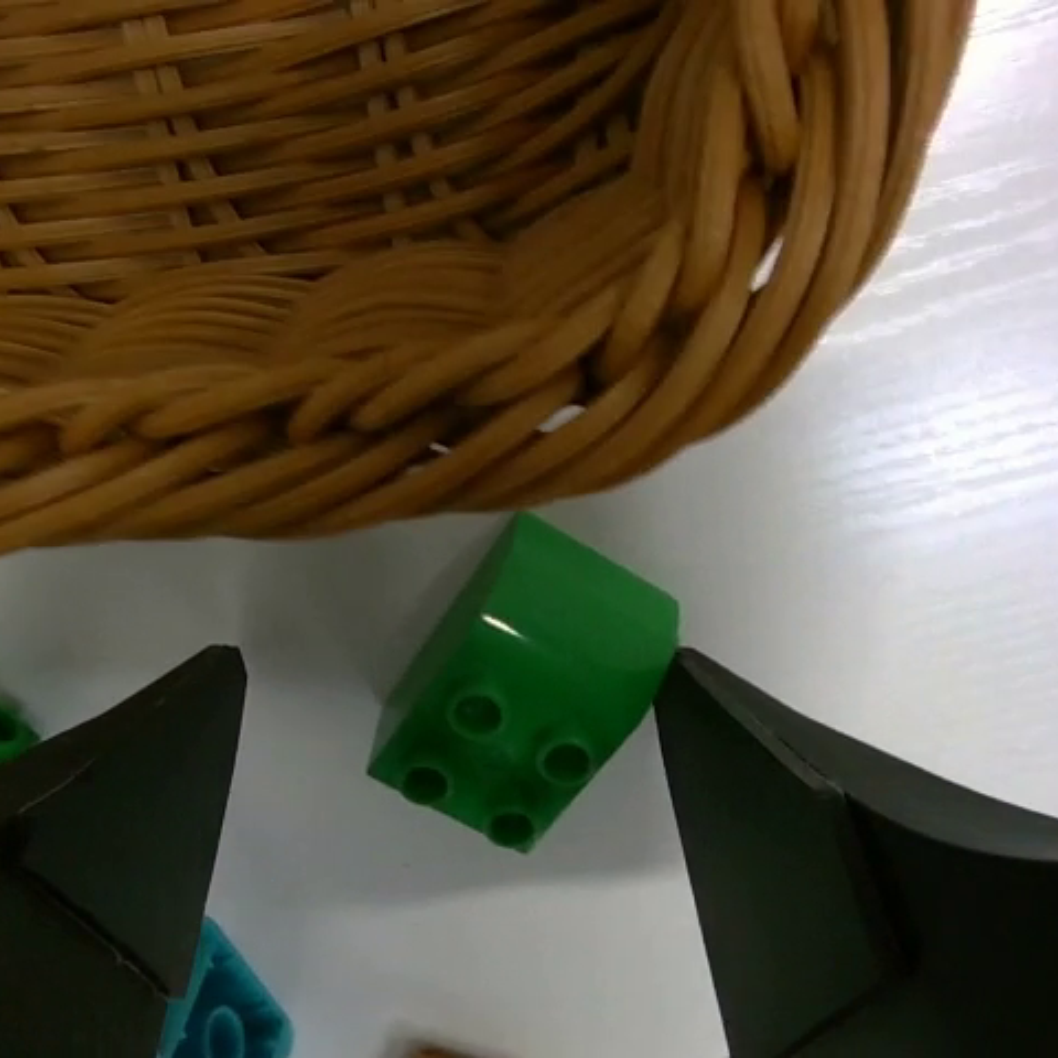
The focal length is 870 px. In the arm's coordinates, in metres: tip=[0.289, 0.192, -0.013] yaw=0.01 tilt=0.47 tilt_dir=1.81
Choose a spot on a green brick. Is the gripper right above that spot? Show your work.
Green brick: at (543, 666)
Spot straight below the gripper: (447, 665)
Offset right in the image ≈ 0.017 m
Offset up in the image ≈ 0.014 m
Image right, in the arm's axes = (cos(yaw), sin(yaw)) = (cos(0.01), sin(0.01)) = (1.000, 0.010)
Image up, in the arm's axes = (-sin(yaw), cos(yaw)) = (-0.010, 1.000)
Move = offset right × image right + offset up × image up = 0.017 × (1.000, 0.010) + 0.014 × (-0.010, 1.000) = (0.017, 0.014) m
Target = tip + move = (0.289, 0.192) + (0.017, 0.014) = (0.306, 0.206) m
Distance to move = √(0.017² + 0.014²) = 0.022 m
Lined up (within 0.02 m)? 0.022 ≥ 0.02, so no
